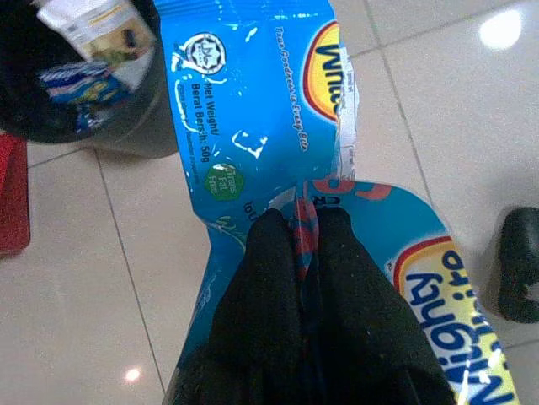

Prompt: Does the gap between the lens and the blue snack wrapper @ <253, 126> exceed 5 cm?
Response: yes

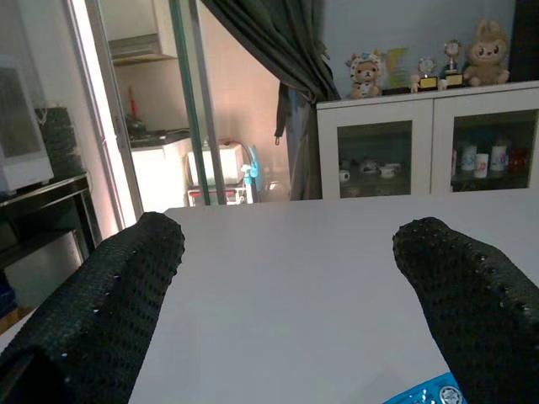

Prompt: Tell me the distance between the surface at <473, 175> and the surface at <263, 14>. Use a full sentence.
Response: The vector from the surface at <473, 175> to the surface at <263, 14> has a length of 93.0 cm.

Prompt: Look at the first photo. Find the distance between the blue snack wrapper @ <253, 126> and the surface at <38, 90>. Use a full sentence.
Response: The surface at <38, 90> lies at a distance from the blue snack wrapper @ <253, 126> of about 49.0 cm.

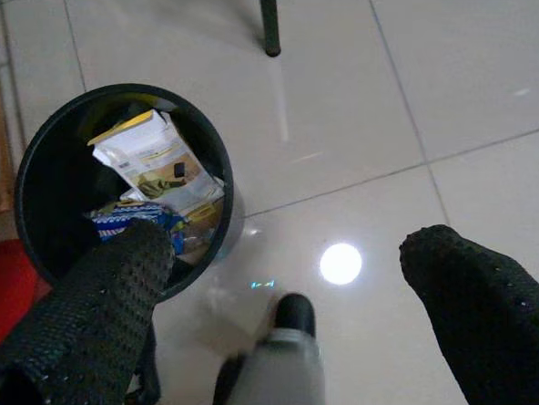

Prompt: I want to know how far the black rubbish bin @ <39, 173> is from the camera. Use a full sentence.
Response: The camera sees the black rubbish bin @ <39, 173> at a depth of 46.4 cm.

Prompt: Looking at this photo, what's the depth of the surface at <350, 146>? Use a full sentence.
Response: The photo places the surface at <350, 146> at a depth of 66.2 cm.

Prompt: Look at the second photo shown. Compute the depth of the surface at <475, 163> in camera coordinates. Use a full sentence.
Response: Looking through the camera, the surface at <475, 163> is about 108.1 cm away.

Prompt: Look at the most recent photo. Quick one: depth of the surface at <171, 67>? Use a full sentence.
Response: The surface at <171, 67> appears at a camera distance of 69.4 cm.

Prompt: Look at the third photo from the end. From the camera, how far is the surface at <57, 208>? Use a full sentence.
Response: The photo places the surface at <57, 208> at a depth of 66.9 cm.

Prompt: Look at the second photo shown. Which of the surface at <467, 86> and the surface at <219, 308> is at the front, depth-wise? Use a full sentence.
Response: The nearer to the camera, of the surface at <467, 86> and the surface at <219, 308>, is the surface at <219, 308>.

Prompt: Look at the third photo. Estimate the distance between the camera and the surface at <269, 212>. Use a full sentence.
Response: The surface at <269, 212> is at a depth of 66.0 cm.

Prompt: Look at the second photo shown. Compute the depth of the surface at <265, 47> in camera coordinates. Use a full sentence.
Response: The camera is separated from the surface at <265, 47> by 132.5 cm.

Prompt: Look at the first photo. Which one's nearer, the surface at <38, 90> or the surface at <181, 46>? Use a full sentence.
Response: Comparing how far the surface at <38, 90> and the surface at <181, 46> are from the camera, the nearer is the surface at <181, 46>.

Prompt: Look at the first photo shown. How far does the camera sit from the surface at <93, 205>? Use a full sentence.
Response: The photo places the surface at <93, 205> at a depth of 66.1 cm.

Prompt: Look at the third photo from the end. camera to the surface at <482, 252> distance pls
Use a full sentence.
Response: The estimated depth of the surface at <482, 252> from the camera is 58.1 cm.

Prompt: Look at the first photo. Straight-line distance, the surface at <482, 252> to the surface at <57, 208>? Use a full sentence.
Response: The real-world distance between the surface at <482, 252> and the surface at <57, 208> is approximately 78.1 cm.

